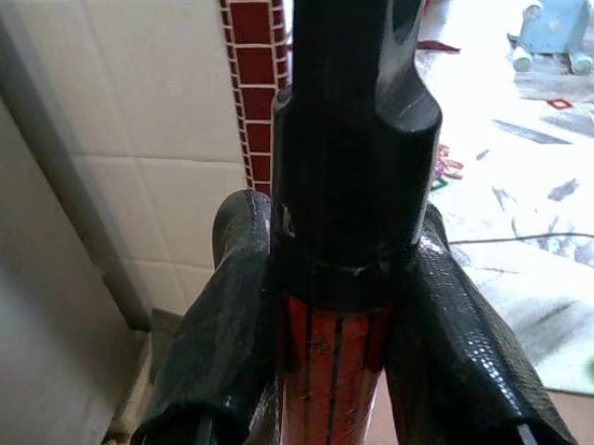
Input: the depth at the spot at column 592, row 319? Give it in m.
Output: Roughly 0.937 m.
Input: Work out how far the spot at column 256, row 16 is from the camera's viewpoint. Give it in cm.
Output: Roughly 47.6 cm.
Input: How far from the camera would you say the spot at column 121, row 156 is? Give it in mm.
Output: Roughly 647 mm.
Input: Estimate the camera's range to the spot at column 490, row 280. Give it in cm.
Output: Roughly 103.0 cm.
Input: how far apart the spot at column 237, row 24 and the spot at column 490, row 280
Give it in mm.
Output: Roughly 834 mm.
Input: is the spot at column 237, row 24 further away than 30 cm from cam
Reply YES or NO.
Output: YES.
